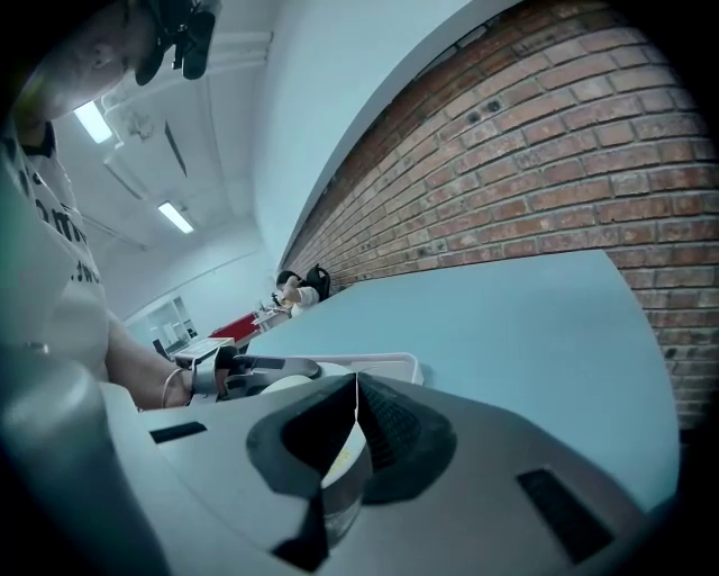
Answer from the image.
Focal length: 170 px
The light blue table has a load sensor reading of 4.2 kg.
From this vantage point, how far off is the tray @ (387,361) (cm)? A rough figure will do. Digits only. 23
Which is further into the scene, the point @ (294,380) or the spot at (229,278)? spot at (229,278)
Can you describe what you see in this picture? A gripper holds a thin, pale object over a light blue table beside a brick wall, with a person standing to the left and someone else in the background of a white room.
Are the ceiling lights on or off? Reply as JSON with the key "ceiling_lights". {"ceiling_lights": "on"}
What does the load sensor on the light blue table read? The table's load sensor reads 4.2 kg.
